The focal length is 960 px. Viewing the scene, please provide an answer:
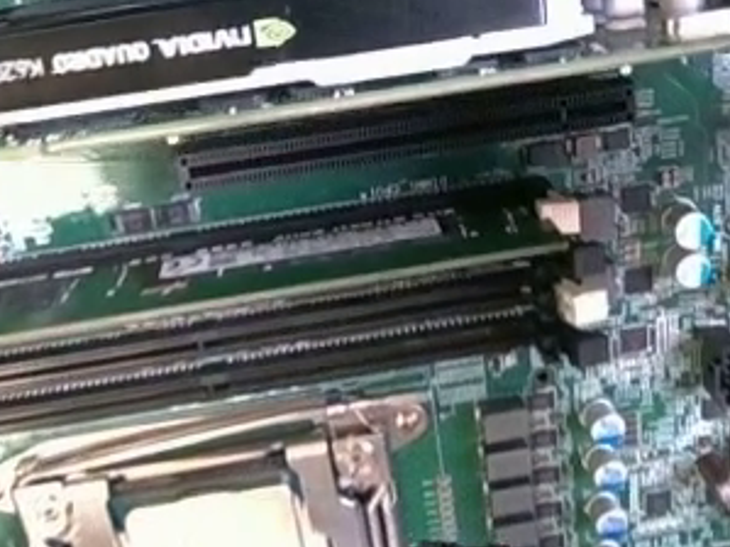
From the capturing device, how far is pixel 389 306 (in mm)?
206

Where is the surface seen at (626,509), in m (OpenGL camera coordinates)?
(0.065, -0.059, -0.236)

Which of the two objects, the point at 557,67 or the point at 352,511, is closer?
the point at 557,67

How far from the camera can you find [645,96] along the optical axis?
0.198 metres

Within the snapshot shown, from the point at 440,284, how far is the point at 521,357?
28 mm

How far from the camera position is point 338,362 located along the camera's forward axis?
0.209 metres

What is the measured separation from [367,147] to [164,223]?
45mm

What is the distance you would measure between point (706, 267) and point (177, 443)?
0.122 metres

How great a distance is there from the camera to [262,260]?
0.182m

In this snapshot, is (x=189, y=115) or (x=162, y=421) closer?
(x=189, y=115)

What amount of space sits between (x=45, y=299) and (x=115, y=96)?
7.5cm

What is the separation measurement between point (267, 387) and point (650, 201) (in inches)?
3.62

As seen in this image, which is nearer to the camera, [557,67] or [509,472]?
[557,67]

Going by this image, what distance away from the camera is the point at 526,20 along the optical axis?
0.120 metres

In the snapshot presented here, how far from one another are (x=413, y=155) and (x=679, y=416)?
9.5 cm

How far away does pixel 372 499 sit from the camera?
22.2cm

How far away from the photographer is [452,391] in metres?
0.220

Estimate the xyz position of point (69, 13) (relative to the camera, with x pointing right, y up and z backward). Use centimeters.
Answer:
(-3.8, 3.4, -12.7)

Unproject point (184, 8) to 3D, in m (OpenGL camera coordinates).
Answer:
(-0.022, 0.032, -0.116)

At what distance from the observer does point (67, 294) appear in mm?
183

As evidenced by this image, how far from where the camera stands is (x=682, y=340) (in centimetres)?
22.0

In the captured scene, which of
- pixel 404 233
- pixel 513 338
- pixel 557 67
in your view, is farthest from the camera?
pixel 513 338

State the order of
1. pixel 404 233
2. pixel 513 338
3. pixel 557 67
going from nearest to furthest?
pixel 557 67, pixel 404 233, pixel 513 338
